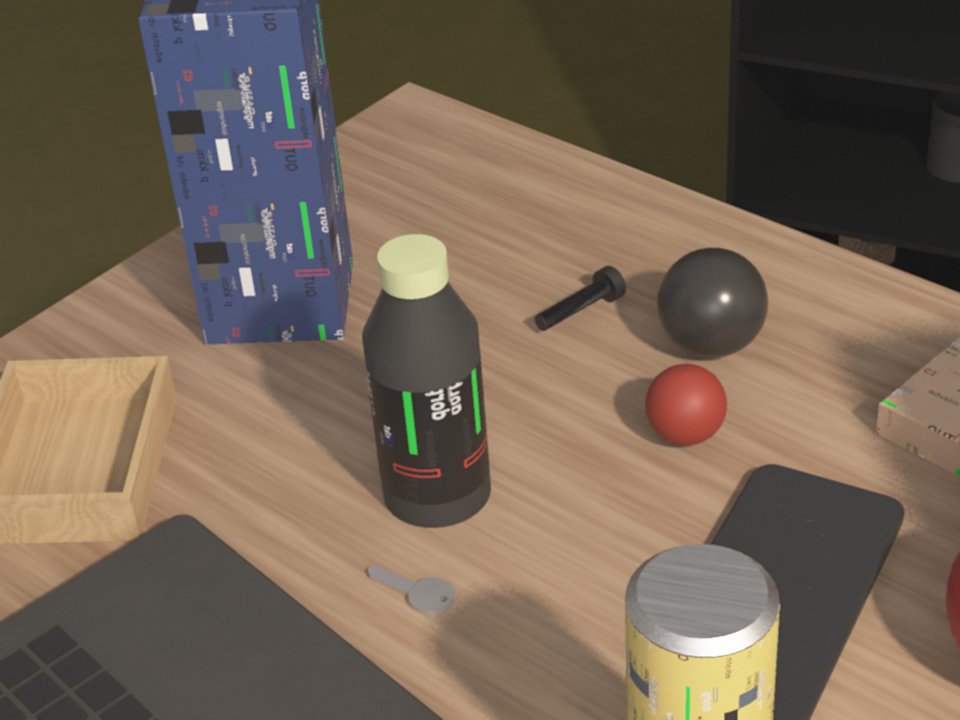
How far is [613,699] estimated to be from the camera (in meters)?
0.751

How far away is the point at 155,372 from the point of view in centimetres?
90.0

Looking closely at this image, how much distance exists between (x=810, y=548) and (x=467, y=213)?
33.5cm

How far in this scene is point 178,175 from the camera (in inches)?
35.12

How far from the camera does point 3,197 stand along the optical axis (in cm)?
256.7

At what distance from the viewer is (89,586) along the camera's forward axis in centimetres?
80.6

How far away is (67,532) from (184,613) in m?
0.089

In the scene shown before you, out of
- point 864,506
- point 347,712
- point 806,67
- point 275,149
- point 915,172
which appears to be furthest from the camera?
point 915,172

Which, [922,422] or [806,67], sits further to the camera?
[806,67]

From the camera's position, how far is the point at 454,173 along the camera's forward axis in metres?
1.078

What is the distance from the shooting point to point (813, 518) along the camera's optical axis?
0.816 metres

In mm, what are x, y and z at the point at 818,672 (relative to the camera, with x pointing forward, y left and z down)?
(745, -141, 131)

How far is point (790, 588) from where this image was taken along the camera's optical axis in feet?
2.568

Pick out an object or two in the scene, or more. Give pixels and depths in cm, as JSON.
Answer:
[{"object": "bottle", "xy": [426, 389], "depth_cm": 78.6}, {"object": "bolt", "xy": [600, 288], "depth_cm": 95.6}]

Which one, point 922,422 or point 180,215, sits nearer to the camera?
point 922,422

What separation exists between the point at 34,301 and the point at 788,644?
5.809 ft

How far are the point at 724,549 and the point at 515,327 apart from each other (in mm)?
344

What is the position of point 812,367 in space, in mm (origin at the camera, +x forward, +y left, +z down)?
(913, -170, 4)
